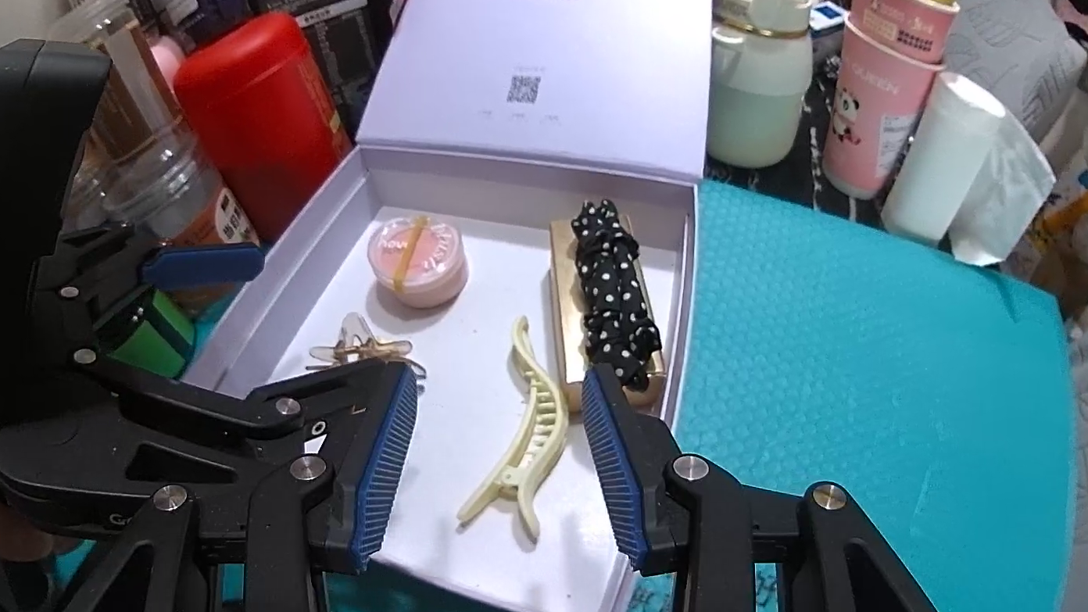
**Question:** Which of the gold block @ (567, 294) and the red canister @ (259, 107) is at the greater distance from the camera?
**Answer:** the red canister

**Question:** For my lab report, what is the width of the pink round jar @ (415, 255)? Round it.
**Answer:** Approximately 5cm.

**Question:** What's the z-distance of the pink round jar @ (415, 255) from the camera? Round it.
**Answer:** Looks like 27cm.

